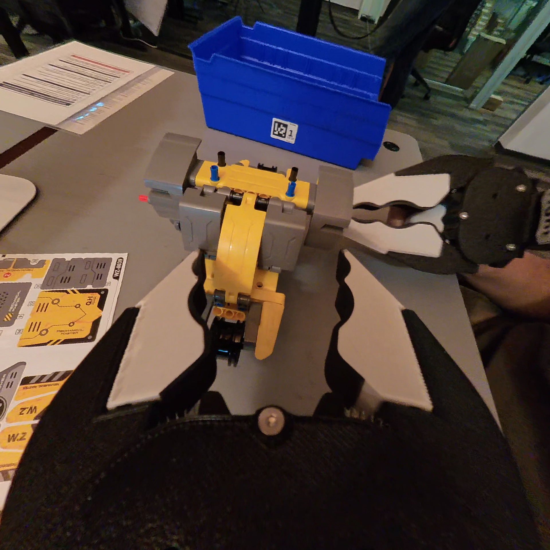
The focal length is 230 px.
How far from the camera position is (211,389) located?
0.613 feet

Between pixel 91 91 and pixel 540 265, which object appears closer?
pixel 540 265

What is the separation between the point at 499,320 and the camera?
308 mm

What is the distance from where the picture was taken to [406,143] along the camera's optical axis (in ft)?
1.581

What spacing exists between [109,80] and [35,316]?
461mm

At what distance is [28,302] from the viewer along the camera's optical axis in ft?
0.664

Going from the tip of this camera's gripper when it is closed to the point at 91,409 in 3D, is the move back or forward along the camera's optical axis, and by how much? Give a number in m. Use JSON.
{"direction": "back", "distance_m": 0.095}

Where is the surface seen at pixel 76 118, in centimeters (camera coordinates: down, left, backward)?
(-23.7, 30.0, -34.9)

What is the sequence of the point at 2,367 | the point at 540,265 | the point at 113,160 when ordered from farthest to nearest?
the point at 113,160 → the point at 540,265 → the point at 2,367

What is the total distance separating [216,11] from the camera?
3.156 meters

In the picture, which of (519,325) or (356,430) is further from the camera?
(519,325)

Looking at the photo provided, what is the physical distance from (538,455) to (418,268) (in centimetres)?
18.3

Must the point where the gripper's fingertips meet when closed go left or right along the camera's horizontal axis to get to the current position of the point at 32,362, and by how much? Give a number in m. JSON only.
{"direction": "left", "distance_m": 0.189}

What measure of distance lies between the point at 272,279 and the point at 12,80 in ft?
1.873

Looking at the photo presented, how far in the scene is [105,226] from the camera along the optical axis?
0.842 ft

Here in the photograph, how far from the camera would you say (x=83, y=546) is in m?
0.036

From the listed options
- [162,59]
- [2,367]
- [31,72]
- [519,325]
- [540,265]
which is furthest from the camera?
[162,59]

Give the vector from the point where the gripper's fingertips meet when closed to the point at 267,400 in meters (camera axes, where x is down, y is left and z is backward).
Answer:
(0.119, 0.006, -0.039)

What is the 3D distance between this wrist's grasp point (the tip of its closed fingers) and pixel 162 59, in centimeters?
299.6

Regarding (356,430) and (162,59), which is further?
(162,59)

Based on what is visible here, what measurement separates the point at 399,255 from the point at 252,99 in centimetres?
31.5

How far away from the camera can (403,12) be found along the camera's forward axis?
1271mm

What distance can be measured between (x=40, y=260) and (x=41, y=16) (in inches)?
78.96

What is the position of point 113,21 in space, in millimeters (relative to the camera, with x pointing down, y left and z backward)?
(-1688, 1078, -1536)

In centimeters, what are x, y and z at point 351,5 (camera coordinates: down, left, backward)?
(-555.2, -158.7, -476.0)

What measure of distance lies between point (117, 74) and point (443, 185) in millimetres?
592

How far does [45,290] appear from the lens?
0.688 feet
